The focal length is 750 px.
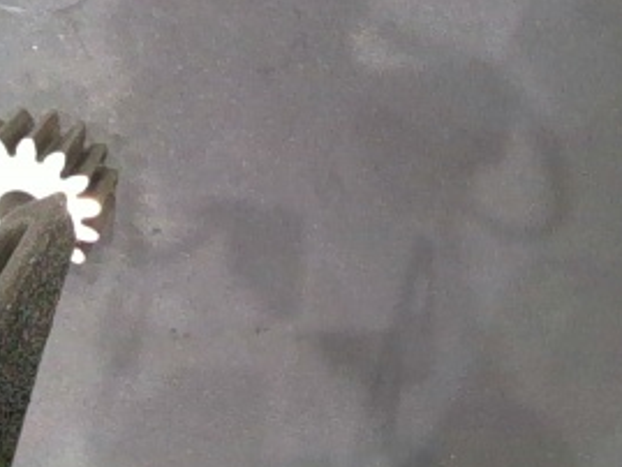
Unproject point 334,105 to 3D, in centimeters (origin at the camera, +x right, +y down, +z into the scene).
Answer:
(0.8, -4.4, 25.7)

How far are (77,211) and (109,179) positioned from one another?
1.03 inches

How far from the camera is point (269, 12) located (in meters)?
0.243

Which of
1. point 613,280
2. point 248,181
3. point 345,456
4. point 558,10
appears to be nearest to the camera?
point 558,10

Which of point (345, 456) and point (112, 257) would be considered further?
point (345, 456)

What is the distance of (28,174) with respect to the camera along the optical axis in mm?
230

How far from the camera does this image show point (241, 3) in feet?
0.791

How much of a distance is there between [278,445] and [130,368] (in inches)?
2.87

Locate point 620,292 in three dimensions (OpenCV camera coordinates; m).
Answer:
(0.121, 0.023, 0.296)

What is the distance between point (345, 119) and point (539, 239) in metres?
0.088

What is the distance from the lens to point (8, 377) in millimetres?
97

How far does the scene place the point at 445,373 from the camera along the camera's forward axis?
0.310 metres

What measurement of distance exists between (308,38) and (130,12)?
5.8 cm

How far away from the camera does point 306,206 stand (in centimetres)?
27.4

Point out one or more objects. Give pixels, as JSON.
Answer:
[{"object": "larger gear", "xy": [24, 193]}]

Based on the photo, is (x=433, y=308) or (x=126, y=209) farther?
(x=433, y=308)

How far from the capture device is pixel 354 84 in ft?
0.836

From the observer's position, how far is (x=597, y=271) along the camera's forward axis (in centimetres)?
29.1
